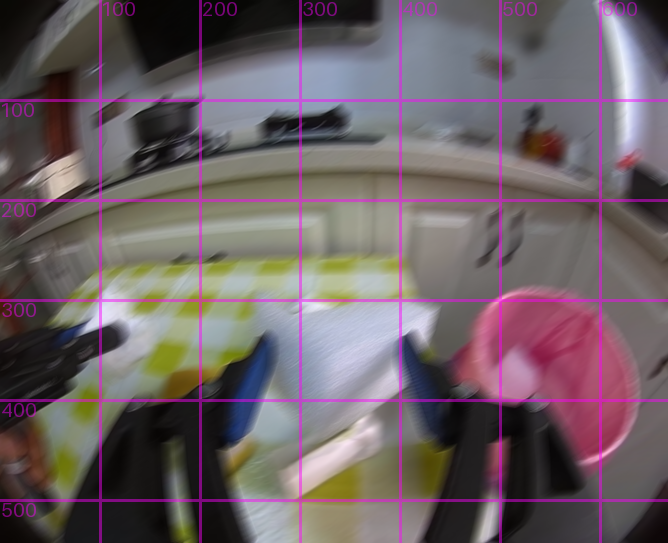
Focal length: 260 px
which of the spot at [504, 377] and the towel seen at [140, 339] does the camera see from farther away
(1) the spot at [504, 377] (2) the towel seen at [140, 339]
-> 1
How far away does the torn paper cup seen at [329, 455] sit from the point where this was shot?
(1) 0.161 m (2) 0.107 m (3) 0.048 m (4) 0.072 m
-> 1
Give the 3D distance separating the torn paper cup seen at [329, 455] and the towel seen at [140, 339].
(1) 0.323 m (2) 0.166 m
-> 2
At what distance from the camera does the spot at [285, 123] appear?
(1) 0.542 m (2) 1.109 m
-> 1
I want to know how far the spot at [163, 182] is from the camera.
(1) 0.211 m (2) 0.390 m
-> 2
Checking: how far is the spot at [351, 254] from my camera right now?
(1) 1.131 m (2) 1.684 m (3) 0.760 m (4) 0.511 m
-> 4
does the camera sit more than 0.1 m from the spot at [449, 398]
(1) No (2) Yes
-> 1
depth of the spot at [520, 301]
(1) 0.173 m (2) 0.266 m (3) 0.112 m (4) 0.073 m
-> 2
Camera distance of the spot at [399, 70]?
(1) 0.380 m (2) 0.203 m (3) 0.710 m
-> 3
